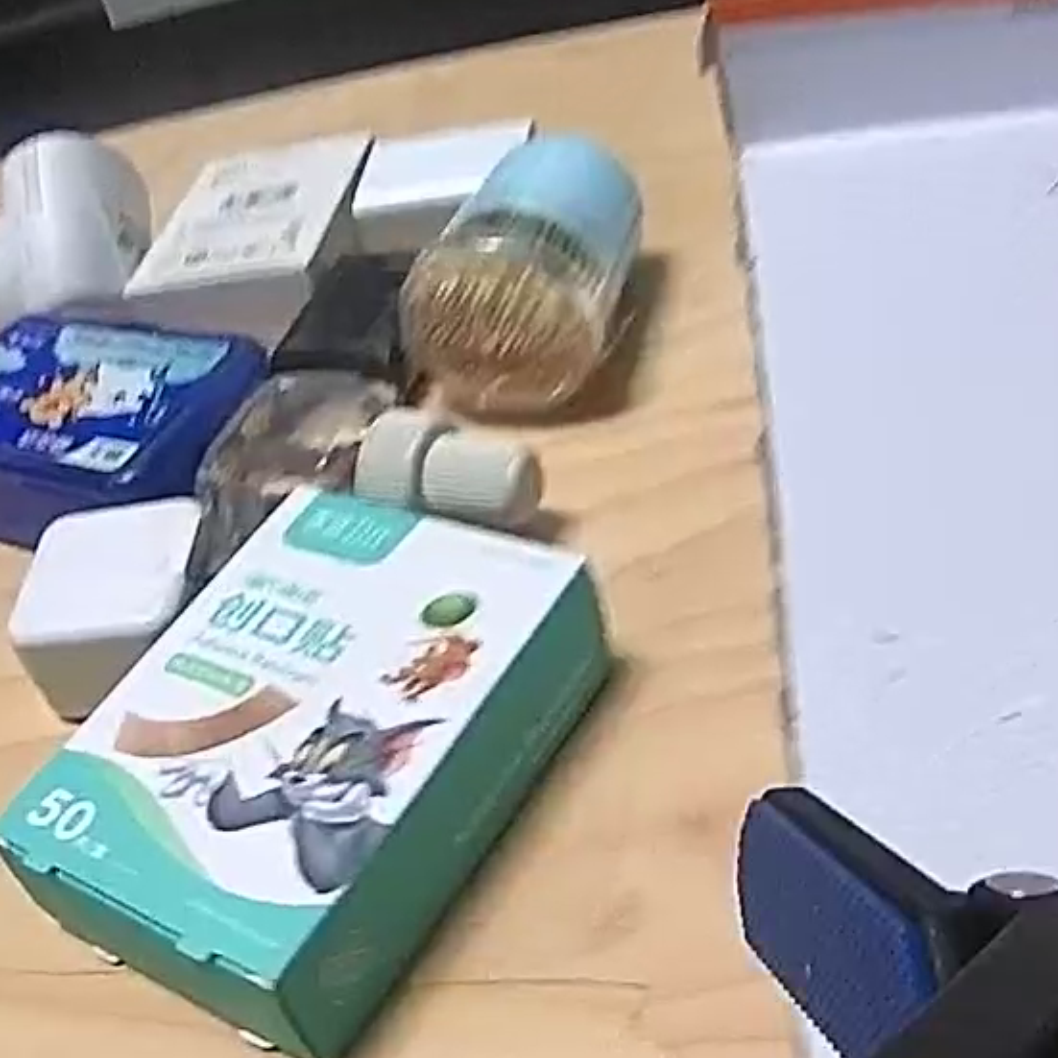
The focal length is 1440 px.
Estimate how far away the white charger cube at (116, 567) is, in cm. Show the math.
Real size ~ 5.0 cm
Edges: (26, 673), (175, 498)
Size in the image = sqrt((175 - 26)**2 + (673 - 498)**2) = 230 px
Distance from the camera = focal length * real size / size in the image = 1440 * 5.0 / 230 = 31.3 cm
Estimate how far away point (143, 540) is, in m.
0.304
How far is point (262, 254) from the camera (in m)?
0.391
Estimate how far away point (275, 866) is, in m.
0.214
